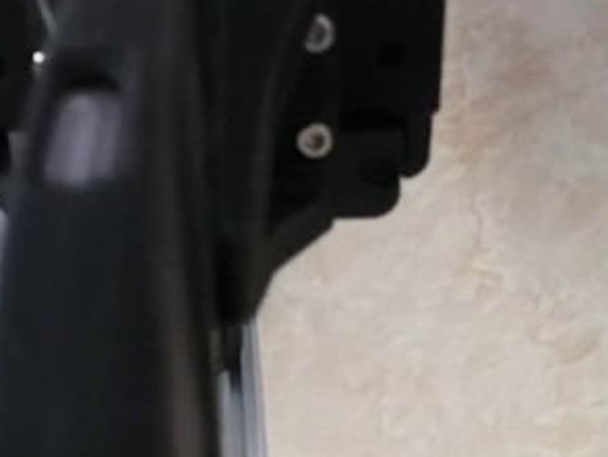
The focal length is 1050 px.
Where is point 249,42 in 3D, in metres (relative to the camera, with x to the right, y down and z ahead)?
(-0.008, -0.028, 0.161)

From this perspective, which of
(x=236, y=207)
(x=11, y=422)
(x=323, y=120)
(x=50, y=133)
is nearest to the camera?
(x=11, y=422)

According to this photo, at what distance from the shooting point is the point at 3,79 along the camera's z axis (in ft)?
0.689

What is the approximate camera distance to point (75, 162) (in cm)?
7.7

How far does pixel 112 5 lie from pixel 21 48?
11.3 cm

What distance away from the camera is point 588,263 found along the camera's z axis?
39.3 centimetres

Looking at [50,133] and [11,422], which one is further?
[50,133]

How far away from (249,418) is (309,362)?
0.120 ft

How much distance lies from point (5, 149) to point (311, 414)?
0.831ft

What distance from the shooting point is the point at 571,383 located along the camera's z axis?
36.0cm

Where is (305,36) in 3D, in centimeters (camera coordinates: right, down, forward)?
(0.0, -3.2, 17.3)

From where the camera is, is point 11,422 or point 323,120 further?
point 323,120

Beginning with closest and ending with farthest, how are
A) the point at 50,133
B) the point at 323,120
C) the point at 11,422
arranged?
the point at 11,422 < the point at 50,133 < the point at 323,120

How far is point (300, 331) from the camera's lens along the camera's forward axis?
0.491 meters

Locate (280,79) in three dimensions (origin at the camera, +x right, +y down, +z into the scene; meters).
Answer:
(-0.004, -0.023, 0.160)

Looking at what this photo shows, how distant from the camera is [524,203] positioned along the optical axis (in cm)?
44.4

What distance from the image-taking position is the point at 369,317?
18.22 inches

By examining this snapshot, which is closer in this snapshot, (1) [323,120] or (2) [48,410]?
(2) [48,410]

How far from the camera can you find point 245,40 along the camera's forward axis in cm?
16.1

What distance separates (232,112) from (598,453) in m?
0.227

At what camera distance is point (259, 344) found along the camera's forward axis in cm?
50.4

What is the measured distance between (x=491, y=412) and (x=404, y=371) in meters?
0.056

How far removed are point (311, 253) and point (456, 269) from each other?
10.6 centimetres
